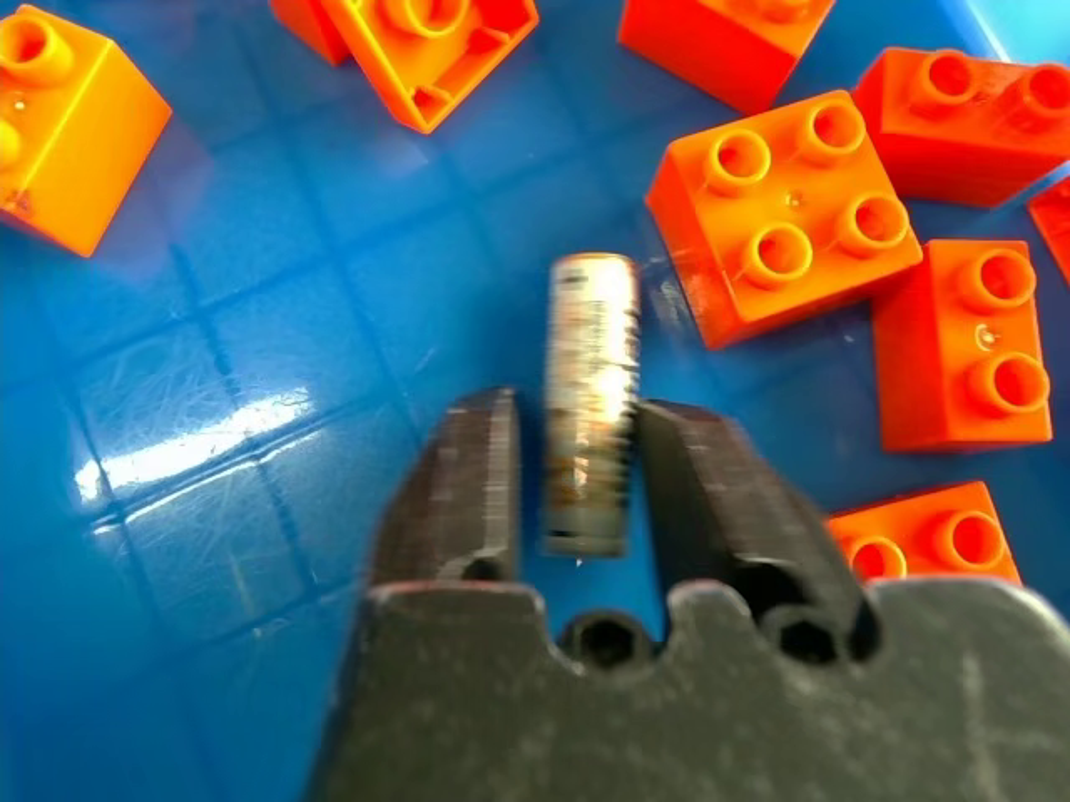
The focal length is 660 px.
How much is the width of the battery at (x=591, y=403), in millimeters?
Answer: 14 millimeters
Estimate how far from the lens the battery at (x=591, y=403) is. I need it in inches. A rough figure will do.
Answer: 4 inches
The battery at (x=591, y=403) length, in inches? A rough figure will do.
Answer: 2 inches
